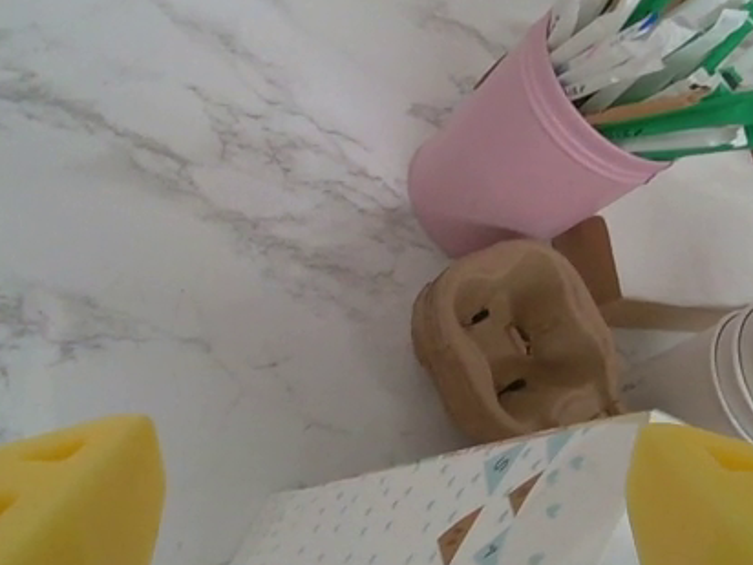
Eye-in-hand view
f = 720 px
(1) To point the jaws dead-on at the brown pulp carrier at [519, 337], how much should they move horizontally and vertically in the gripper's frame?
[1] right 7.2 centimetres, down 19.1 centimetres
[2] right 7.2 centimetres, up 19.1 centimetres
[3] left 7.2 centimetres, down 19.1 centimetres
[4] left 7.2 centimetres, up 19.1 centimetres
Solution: 1
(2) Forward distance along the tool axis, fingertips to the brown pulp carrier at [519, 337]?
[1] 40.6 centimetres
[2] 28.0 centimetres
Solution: 2
